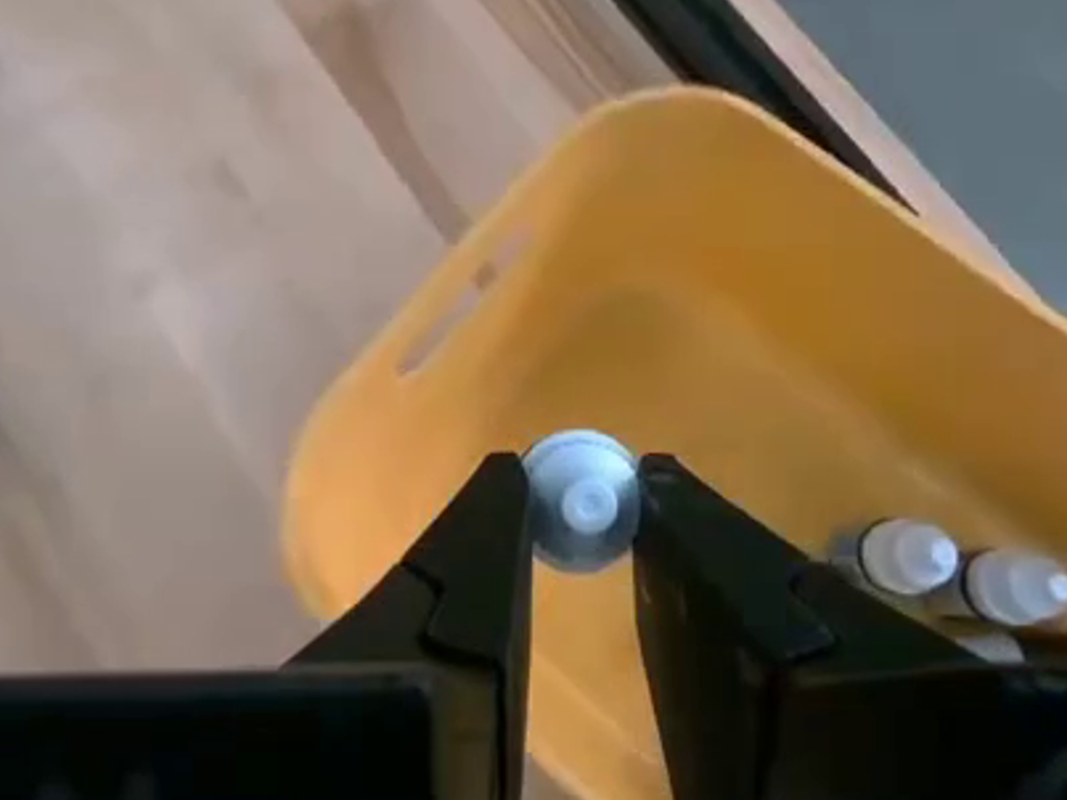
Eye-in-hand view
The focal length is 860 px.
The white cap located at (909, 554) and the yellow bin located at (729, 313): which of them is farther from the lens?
Depth comparison of the white cap located at (909, 554) and the yellow bin located at (729, 313): the farther is the yellow bin.
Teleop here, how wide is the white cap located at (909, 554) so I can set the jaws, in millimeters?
The white cap located at (909, 554) is roughly 23 millimeters across.
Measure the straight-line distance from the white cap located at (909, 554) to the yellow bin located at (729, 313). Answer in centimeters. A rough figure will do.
The vector from the white cap located at (909, 554) to the yellow bin located at (729, 313) has a length of 8 centimeters.
